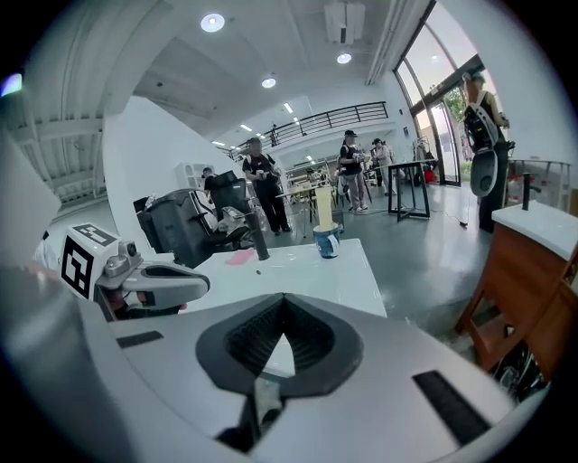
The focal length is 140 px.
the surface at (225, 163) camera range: 381 cm
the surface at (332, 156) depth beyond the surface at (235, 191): 436 cm
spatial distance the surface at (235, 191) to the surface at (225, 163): 297 cm
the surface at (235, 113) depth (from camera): 511 cm
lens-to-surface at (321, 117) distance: 488 cm
